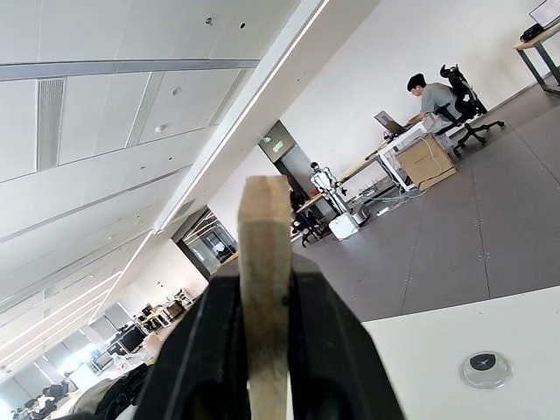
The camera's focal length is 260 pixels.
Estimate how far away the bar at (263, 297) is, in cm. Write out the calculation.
Real size: about 1.3 cm
Edges: (240, 298), (288, 297)
Apparent size = sqrt((288 - 240)^2 + (298 - 297)^2) = 48 px
Distance from the camera = focal length * real size / apparent size = 260 * 1.3 / 48 = 7.0 cm
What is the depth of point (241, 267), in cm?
7.0
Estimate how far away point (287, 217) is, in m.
0.068
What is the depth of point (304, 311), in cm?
6.5
